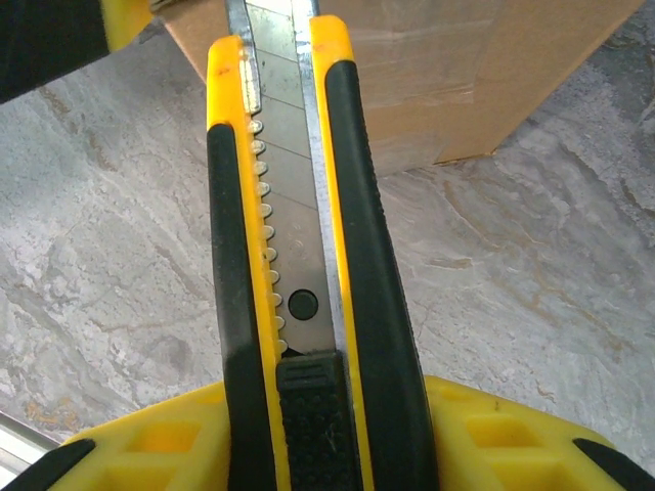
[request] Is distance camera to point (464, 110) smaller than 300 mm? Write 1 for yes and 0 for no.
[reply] 1
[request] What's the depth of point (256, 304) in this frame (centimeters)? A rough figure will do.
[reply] ~7 cm
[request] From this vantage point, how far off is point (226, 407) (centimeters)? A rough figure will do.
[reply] ~7 cm
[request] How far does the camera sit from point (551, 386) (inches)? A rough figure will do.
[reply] ~9 in
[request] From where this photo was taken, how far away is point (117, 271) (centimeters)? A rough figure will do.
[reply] ~25 cm
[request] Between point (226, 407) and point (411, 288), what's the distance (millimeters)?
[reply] ~177 mm
